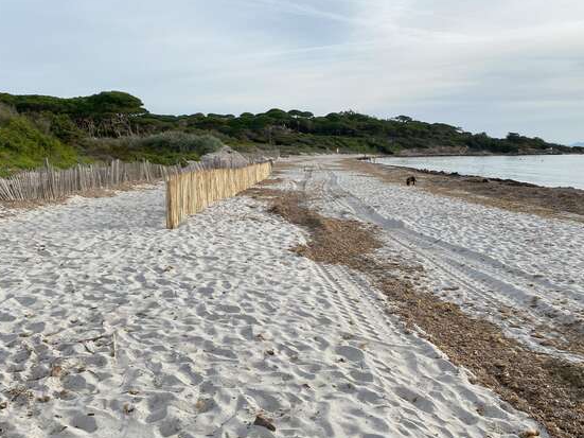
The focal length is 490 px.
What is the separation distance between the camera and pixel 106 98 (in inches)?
1738

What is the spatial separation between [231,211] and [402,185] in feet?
43.9

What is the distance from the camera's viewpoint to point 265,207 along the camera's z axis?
14280mm

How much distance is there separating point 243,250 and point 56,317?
3767 mm

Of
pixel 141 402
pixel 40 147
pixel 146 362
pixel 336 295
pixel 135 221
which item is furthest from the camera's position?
pixel 40 147

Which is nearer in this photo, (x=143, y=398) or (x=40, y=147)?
(x=143, y=398)

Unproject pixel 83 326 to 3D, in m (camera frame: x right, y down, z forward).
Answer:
(-1.99, 1.02, 4.59)

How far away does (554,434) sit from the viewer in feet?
10.8

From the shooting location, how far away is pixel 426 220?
12.7 m

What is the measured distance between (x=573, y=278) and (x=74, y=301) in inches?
261

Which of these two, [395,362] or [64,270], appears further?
[64,270]

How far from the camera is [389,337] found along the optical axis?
4804 mm

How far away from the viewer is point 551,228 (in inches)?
440

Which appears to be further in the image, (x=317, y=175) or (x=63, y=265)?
(x=317, y=175)

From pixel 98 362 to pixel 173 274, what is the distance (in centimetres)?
269

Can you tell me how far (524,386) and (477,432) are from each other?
1011mm

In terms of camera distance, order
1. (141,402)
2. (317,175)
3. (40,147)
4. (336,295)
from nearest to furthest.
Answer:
(141,402) < (336,295) < (40,147) < (317,175)

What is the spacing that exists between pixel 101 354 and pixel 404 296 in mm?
3854

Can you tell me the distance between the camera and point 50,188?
1277 cm

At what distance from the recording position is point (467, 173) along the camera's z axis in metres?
41.6

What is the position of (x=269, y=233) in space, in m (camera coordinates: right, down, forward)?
(-0.45, 0.30, 9.93)

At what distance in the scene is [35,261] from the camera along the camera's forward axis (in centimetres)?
692

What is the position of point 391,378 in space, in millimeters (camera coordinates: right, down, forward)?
(791, 1264, 3873)
